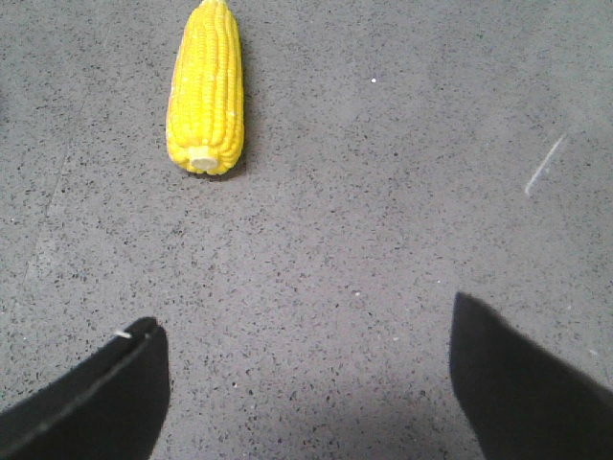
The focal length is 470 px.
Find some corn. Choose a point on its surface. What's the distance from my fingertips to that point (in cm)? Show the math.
Where the fingertips would meet: pixel (315, 348), depth ≈ 11.7 cm
Corn: pixel (205, 87), depth ≈ 31.7 cm
Forward = object depth - fingertip depth = 31.7 - 11.7 = 20.0 cm
Right of the fingertips ≈ -6.9 cm
Down from the fingertips ≈ -12.0 cm
Total distance = √(forward² + right² + down²) = √(20.0² + (-6.9)² + (-12.0)²) = 24.3 cm
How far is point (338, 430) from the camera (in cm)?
24.8
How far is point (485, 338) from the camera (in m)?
0.098
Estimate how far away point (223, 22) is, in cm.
36.7
